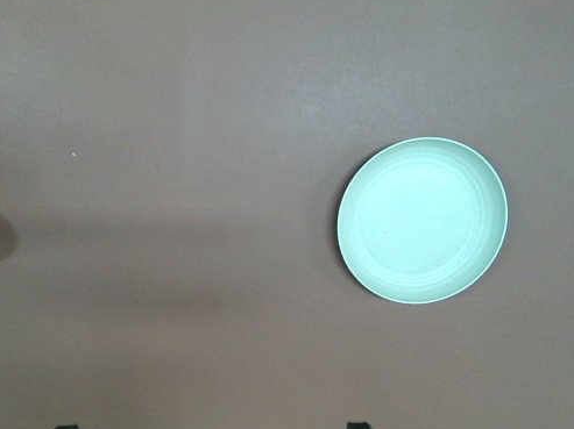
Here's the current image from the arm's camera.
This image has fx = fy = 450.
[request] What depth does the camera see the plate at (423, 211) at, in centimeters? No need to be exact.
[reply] It's about 61 centimeters away.
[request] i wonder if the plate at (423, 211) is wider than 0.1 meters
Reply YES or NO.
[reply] YES
